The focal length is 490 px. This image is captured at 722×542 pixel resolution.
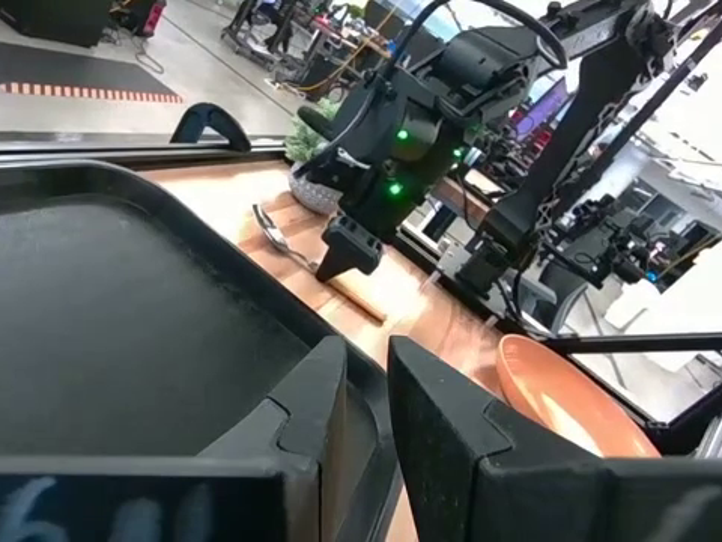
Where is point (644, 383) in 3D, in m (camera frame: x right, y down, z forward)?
(2.452, 0.974, 4.371)

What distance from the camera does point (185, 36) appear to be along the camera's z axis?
16.056 ft

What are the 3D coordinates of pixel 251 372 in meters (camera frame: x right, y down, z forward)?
(-0.080, 0.074, 0.352)

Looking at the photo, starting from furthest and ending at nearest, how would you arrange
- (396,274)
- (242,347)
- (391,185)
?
(396,274), (391,185), (242,347)

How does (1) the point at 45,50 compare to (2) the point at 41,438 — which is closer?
(2) the point at 41,438

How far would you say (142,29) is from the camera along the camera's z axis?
3.93m

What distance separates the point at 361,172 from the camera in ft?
1.52

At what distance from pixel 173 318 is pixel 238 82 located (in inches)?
194.37

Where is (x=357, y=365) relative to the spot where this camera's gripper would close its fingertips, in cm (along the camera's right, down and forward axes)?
(-0.6, 6.2, 31.4)

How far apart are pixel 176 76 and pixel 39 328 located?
4.12 meters

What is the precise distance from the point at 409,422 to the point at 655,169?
5257 millimetres

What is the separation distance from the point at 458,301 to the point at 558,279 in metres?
1.49

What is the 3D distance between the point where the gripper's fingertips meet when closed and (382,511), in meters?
0.24

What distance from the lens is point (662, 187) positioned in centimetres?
457.0

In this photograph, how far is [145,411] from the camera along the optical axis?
0.889 feet

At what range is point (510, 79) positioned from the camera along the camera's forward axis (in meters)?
0.42

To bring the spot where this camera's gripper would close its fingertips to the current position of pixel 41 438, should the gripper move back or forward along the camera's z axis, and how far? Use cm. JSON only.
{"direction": "forward", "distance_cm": 11.4}

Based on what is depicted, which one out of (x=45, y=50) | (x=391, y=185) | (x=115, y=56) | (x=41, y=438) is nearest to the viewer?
(x=41, y=438)

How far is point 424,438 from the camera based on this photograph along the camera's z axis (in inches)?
3.13

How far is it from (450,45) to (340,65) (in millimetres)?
4734

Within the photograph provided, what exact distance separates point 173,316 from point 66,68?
324.8cm

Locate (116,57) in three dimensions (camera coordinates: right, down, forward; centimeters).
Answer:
(-179.3, -156.2, 344.1)

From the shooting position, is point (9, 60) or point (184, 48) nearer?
point (9, 60)

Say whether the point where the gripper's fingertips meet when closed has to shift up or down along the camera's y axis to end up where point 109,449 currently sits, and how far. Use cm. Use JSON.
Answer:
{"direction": "down", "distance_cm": 7.2}

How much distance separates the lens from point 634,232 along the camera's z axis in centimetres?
188.1

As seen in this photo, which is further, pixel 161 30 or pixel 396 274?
pixel 161 30

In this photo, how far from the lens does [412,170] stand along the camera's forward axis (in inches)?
17.69
